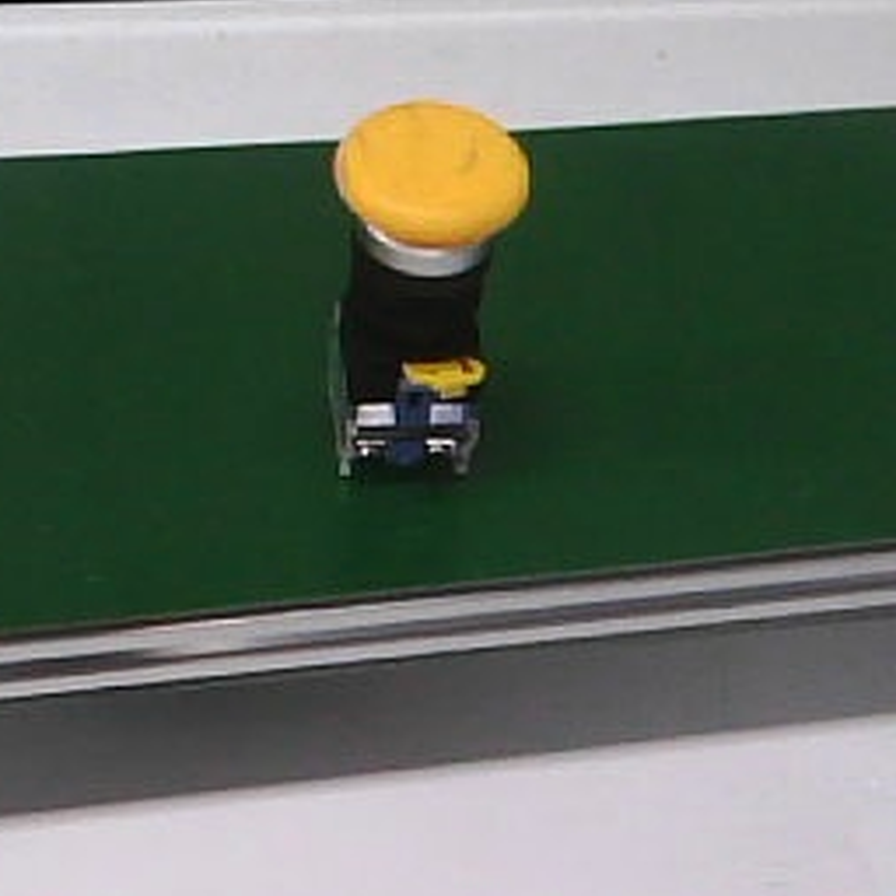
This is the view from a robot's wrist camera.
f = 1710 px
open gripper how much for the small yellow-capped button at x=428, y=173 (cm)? roughly 3.6cm
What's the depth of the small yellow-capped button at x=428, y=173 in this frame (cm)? 32.8cm or so.
